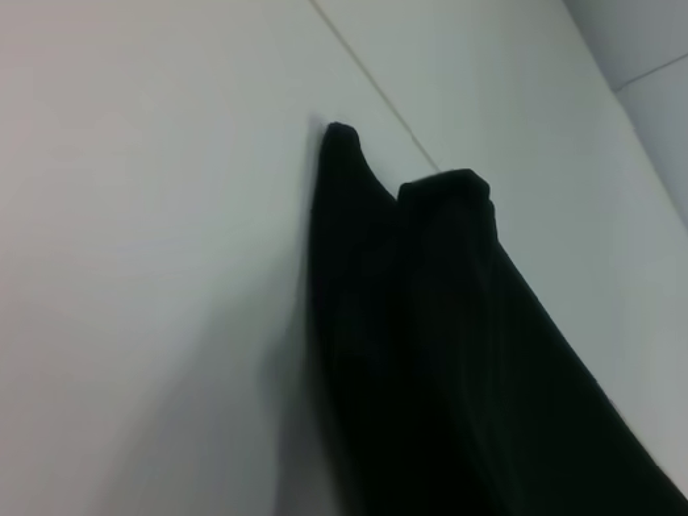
Weighing the spot at x=204, y=208 against the spot at x=55, y=479 for camera distance, the nearer is the spot at x=55, y=479.
The estimated depth of the spot at x=33, y=225 from the camera is 7 inches.
The photo places the spot at x=611, y=373 at a depth of 21 inches.
The distance between the camera and the spot at x=440, y=58 comes out to 18 inches.
Of the spot at x=78, y=105 and the spot at x=672, y=170, the one nearer the lens is the spot at x=78, y=105.
As the crow flies, the spot at x=78, y=105 to the spot at x=611, y=373 is 17 inches.
